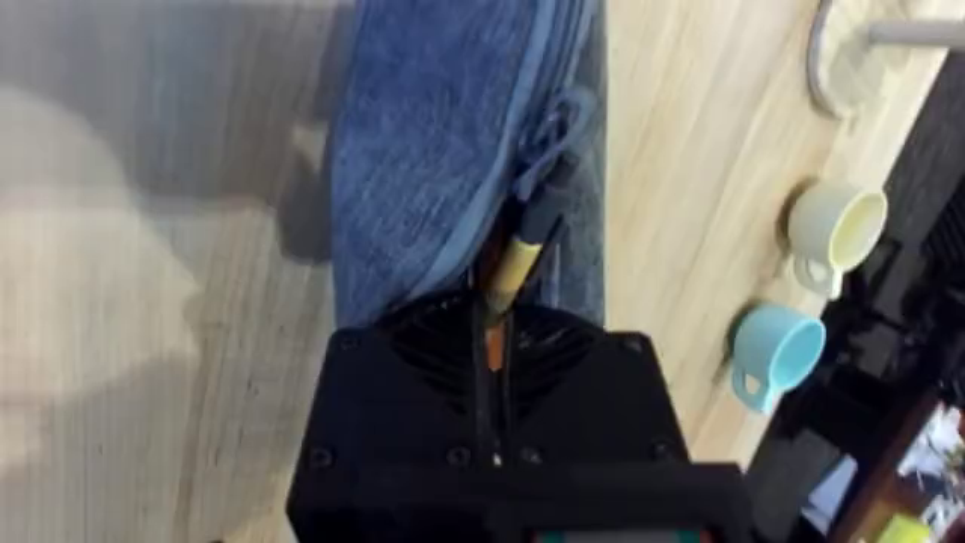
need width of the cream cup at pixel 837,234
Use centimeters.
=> I'd estimate 6.4cm.
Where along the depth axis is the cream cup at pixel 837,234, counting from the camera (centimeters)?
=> 37.4cm from the camera.
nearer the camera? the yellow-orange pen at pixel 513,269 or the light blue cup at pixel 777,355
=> The yellow-orange pen is in front.
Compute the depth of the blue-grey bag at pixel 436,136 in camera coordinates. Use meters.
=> About 0.175m.
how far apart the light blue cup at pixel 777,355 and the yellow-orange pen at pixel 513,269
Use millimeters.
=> Close to 266mm.
